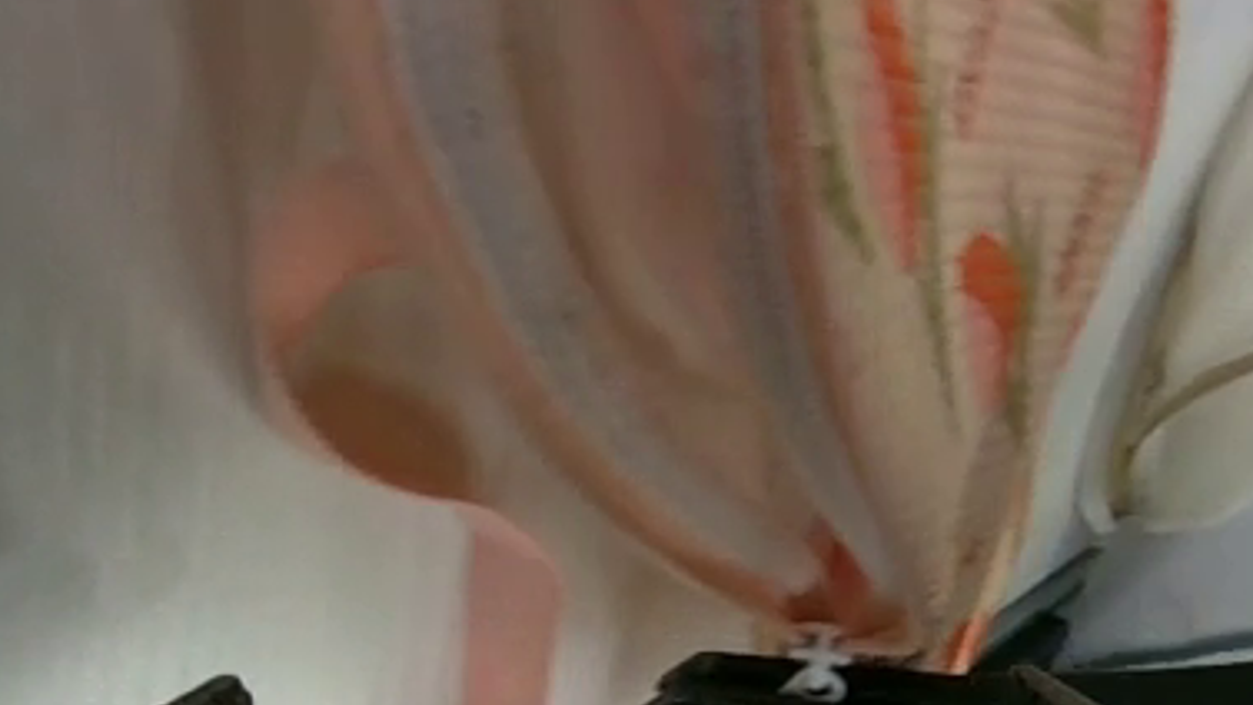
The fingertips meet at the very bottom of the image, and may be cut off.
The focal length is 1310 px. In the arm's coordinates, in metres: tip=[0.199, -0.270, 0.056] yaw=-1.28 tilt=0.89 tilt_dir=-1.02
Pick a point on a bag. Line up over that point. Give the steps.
Bag: pixel (746, 58)
Spot straight below the gripper: (303, 515)
Gap right in the picture ≈ 0.023 m
Gap up in the picture ≈ 0.066 m
Picture right, in the arm's axes = (cos(yaw), sin(yaw)) = (cos(-1.28), sin(-1.28)) = (0.287, -0.958)
Picture up, in the arm's axes = (-sin(yaw), cos(yaw)) = (0.958, 0.287)
Move = gap right · picture right + gap up · picture up = 0.023 · (0.287, -0.958) + 0.066 · (0.958, 0.287) = (0.070, -0.003) m
Goal = tip + move = (0.199, -0.270) + (0.070, -0.003) = (0.269, -0.273) m
Length of the move = √(0.070² + (-0.003)²) = 0.070 m
Already lined up (within 0.02 m)? 0.070 ≥ 0.02, so no
